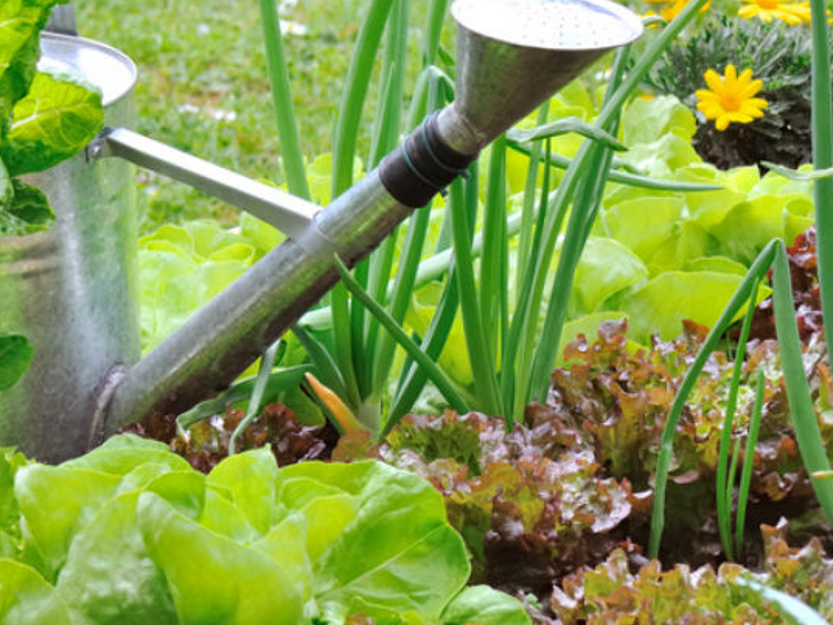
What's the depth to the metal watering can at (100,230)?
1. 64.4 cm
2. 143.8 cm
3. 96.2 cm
2
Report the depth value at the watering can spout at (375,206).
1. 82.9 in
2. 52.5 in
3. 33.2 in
2
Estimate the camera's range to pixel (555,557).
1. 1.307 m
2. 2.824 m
1
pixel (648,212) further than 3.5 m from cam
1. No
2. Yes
1
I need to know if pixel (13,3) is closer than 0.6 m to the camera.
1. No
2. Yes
1
